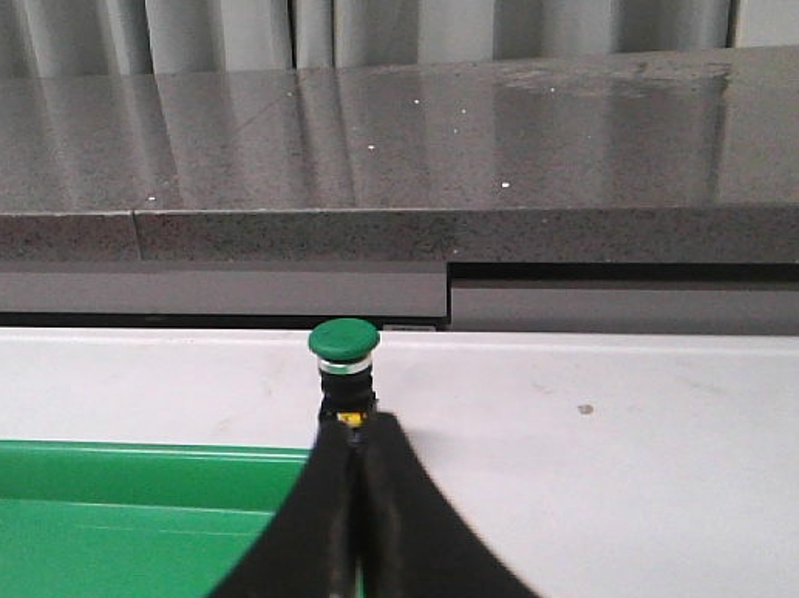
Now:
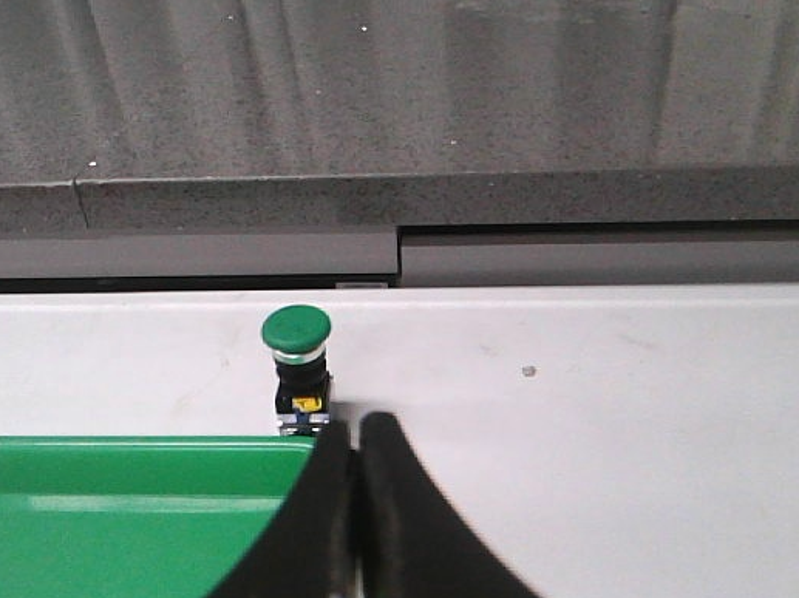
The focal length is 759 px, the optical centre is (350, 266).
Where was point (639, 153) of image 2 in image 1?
[696, 194]
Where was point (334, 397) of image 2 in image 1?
hidden
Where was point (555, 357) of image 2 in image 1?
[613, 397]
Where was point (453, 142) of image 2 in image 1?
[505, 185]
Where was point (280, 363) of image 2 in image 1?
[325, 374]
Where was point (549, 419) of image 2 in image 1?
[608, 454]
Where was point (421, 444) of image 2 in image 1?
[470, 472]
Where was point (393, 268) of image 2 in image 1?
[442, 311]
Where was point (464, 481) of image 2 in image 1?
[517, 509]
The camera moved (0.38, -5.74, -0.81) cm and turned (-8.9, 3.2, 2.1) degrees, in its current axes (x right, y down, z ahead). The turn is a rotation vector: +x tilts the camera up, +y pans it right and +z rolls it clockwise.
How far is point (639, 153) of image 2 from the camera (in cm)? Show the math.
In image 1: (696, 194)
Lens distortion: small
Without the rotation = (696, 194) rotated by (8.9, -3.2, -2.1) degrees = (650, 63)
Shift in y = 63 - 153 = -90 px
Pixels from centre = 63 - 266 = -203 px
Depth = (focal length * move down - pixels from centre * move ahead) / shift = (759 * (-5.74) - (-203) * (-0.81)) / (-90) = (-4356.66 - 164.43) / (-90) = -4521.09 / (-90) = 50.2 cm
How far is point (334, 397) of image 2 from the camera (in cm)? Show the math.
In image 1: hidden, so can't triangulate
Depth ≈ 47.4 cm
